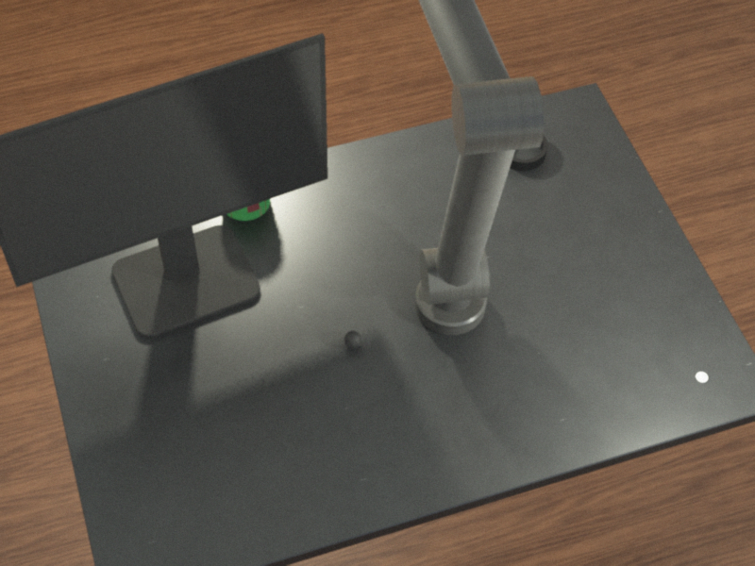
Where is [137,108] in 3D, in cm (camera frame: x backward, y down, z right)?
(-177.9, -24.6, -33.7)

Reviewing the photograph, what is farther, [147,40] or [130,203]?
[147,40]

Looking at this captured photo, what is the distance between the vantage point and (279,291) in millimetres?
2150

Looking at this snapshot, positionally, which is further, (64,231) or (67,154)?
(64,231)

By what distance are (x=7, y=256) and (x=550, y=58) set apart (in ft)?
7.12

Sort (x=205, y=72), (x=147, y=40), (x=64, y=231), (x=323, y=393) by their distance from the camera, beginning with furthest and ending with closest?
(x=147, y=40)
(x=323, y=393)
(x=64, y=231)
(x=205, y=72)

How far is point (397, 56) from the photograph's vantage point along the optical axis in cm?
368.5

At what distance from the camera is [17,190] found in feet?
5.91

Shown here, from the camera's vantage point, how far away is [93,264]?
2.17 metres

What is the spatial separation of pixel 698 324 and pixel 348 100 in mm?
1686

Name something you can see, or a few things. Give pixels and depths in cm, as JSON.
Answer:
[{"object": "ball", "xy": [352, 339], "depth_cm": 206.8}]

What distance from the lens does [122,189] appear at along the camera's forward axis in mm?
1898

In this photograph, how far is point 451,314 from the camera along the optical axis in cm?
208.9

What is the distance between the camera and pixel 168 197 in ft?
6.43

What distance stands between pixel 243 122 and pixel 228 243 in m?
0.34

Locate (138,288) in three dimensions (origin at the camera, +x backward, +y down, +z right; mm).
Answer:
(-2137, 9, -403)

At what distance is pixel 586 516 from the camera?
9.450 feet

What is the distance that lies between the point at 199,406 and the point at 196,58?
1860 millimetres
